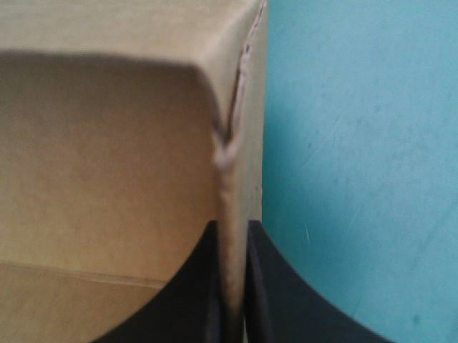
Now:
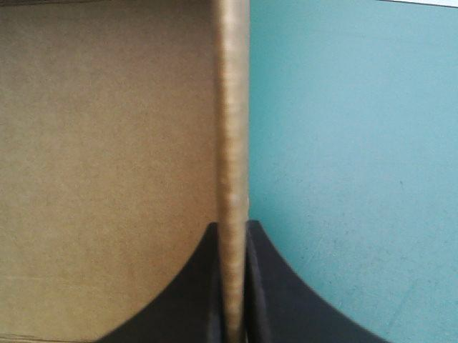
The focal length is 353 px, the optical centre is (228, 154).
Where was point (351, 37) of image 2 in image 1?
out of view
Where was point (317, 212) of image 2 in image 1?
[337, 56]
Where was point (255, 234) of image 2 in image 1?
on the gripper
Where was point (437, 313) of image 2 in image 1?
out of view
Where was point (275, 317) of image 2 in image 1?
on the gripper
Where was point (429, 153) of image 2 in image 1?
out of view
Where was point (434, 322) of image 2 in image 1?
out of view
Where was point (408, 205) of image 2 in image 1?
out of view
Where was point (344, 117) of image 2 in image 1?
out of view
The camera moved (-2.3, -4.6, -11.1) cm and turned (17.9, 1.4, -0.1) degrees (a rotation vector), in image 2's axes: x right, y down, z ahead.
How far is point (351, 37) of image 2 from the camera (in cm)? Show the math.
In image 1: out of view, so can't triangulate
Depth by eye ≈ 40.7 cm
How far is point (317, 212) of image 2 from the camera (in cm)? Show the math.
In image 1: (337, 56)
Lens distortion: small
Corrected for the turn = (337, 56) rotated by (-17.9, -1.4, 0.1) degrees = (324, 169)
Parallax in y = 169 − 212 = -43 px
Pixels from centre = 169 − 154 = 15 px
Depth = (focal length × move down − pixels from centre × move ahead) ÷ parallax = (353 × (-4.6) − 15 × (-11.1)) ÷ (-43) = (-1623.8 − (-166.5)) ÷ (-43) = -1457.3 ÷ (-43) = 33.9 cm
